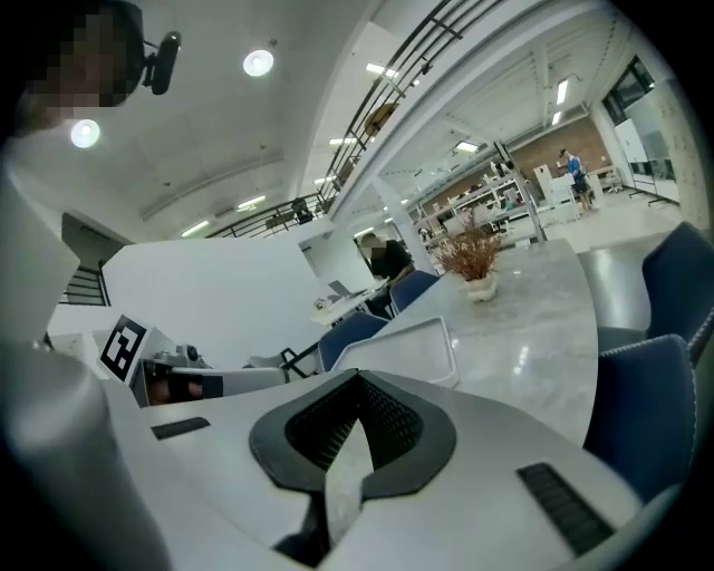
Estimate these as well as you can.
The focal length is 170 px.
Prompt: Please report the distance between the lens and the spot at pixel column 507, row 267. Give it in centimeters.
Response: approximately 57 cm

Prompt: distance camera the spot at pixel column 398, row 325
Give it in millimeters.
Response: approximately 665 mm

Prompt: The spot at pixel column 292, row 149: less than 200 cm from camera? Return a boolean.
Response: false

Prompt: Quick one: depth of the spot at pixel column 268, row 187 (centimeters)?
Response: approximately 496 cm

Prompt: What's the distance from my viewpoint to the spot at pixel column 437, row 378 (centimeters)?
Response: approximately 31 cm

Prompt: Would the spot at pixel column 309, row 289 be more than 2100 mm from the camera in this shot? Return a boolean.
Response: true

